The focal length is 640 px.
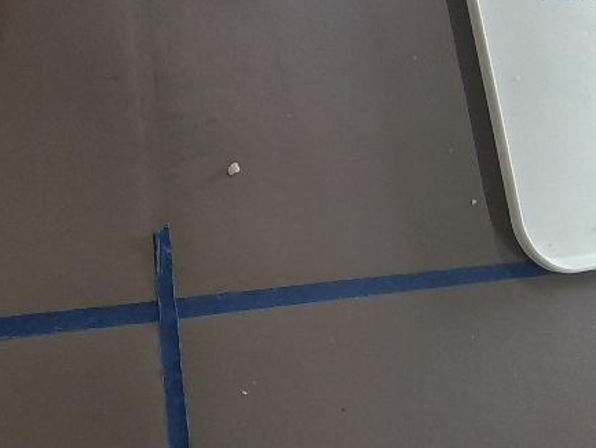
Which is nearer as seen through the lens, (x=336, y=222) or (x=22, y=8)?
(x=22, y=8)

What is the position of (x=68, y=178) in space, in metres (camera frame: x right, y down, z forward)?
(-0.107, -0.021, 0.294)

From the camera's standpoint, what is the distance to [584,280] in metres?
0.402

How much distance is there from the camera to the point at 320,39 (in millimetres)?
360

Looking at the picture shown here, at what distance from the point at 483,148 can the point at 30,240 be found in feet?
0.855

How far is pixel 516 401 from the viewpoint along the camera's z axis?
14.49 inches

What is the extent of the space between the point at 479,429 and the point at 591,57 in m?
0.258

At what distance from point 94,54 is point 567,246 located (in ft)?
0.971

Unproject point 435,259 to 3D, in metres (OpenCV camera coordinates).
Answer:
(0.077, 0.020, 0.363)

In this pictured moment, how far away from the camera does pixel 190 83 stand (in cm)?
32.5

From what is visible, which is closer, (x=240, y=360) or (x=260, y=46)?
(x=240, y=360)

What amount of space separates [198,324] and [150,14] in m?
0.159

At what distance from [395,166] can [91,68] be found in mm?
171

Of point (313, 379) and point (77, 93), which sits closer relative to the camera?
point (77, 93)

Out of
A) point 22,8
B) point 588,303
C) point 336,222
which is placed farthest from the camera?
point 588,303

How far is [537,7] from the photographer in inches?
16.80

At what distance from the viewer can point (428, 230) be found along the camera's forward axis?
365 millimetres

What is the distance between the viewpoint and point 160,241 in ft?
1.004

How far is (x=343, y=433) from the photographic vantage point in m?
0.325

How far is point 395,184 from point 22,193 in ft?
0.641

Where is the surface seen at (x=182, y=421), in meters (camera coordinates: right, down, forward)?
(-0.053, 0.091, 0.296)

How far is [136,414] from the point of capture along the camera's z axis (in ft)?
0.947

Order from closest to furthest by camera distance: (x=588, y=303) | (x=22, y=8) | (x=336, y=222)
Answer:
(x=22, y=8) → (x=336, y=222) → (x=588, y=303)
